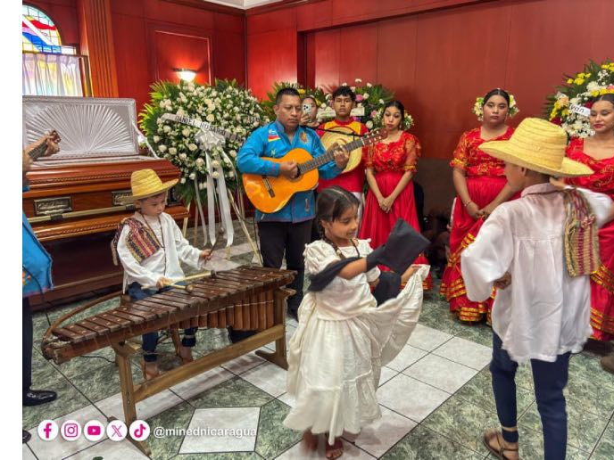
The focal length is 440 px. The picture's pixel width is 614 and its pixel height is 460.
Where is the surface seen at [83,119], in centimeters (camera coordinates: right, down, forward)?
(-177, -88, 362)

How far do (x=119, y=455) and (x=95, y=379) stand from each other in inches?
31.6

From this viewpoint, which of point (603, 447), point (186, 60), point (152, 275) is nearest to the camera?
point (603, 447)

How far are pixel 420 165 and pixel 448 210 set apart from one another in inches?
33.3

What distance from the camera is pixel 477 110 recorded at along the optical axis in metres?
3.76

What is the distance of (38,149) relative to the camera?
2.49 m

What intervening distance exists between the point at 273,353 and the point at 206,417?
2.17 ft

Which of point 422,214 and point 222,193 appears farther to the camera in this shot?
point 422,214

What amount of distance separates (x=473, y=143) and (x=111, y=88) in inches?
202

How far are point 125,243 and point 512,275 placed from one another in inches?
83.2

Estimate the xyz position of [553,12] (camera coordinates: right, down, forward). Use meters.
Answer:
(2.41, -2.12, 4.20)

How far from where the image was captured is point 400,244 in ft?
5.15

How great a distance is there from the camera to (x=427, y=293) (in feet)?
13.7

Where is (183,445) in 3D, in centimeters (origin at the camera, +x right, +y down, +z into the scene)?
(-60, 105, 219)

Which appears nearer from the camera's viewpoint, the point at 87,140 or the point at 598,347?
the point at 598,347

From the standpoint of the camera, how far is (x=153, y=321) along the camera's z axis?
7.05 ft

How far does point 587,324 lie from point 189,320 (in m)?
1.83

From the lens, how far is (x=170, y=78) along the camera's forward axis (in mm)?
6914

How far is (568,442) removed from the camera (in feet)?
6.92

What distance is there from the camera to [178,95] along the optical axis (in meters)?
4.16

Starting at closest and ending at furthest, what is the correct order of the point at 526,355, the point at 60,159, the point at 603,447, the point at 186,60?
the point at 526,355
the point at 603,447
the point at 60,159
the point at 186,60

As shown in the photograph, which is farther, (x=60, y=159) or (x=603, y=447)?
(x=60, y=159)

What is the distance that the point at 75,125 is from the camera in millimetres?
3604
